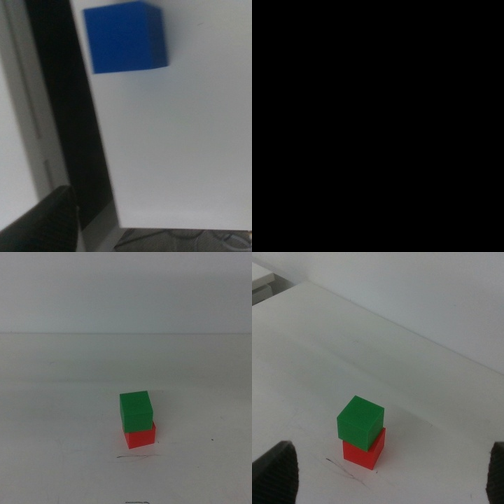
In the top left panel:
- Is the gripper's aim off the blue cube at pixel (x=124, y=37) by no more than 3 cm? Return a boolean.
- False
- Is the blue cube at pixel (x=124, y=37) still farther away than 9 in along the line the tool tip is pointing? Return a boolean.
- False
